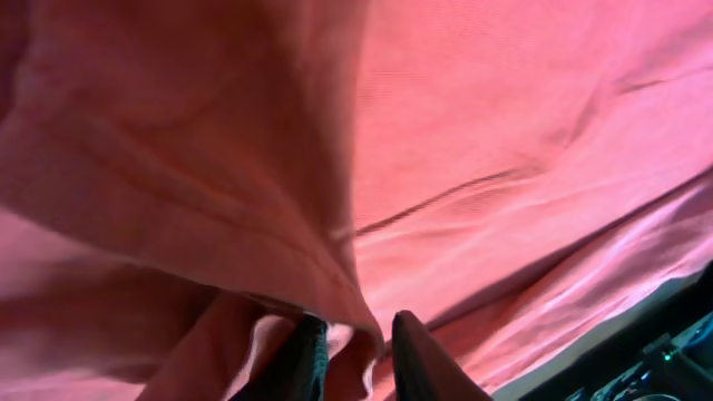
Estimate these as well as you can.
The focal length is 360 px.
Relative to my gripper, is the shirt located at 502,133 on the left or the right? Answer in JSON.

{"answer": "right"}

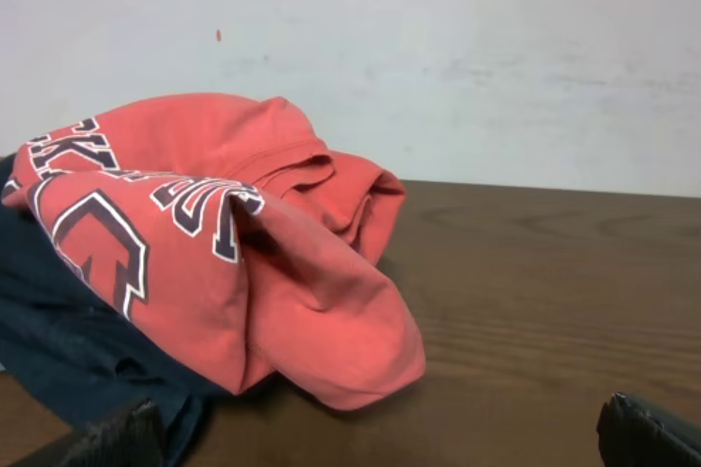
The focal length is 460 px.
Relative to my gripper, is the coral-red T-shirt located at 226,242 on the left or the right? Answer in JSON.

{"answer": "left"}

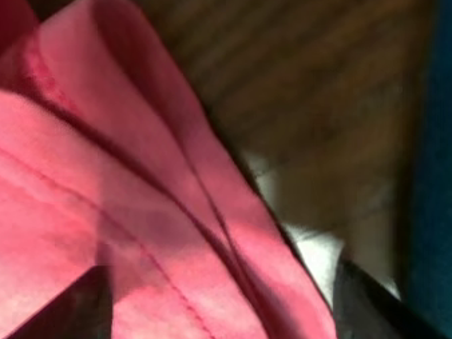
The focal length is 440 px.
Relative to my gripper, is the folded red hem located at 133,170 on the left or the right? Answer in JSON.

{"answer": "left"}

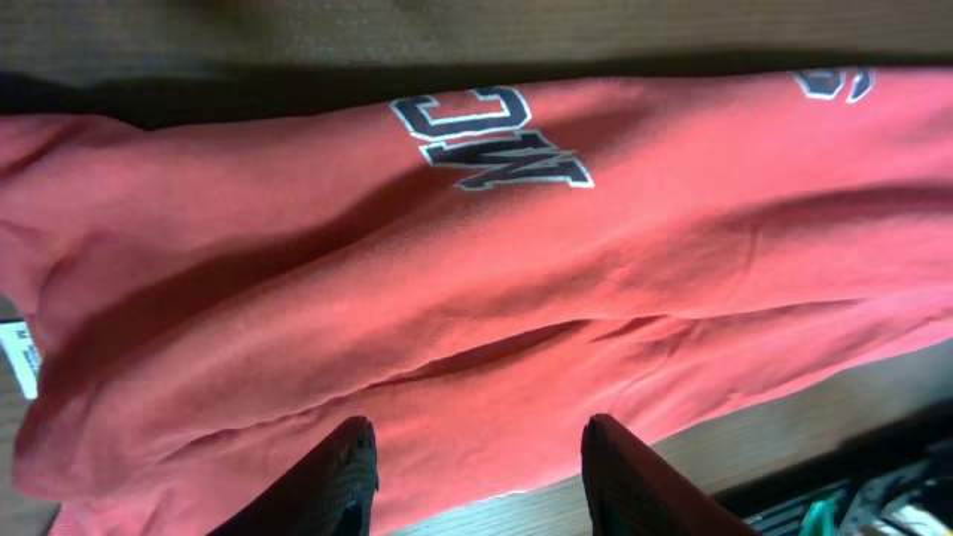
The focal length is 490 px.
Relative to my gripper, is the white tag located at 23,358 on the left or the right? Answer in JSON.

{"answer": "left"}

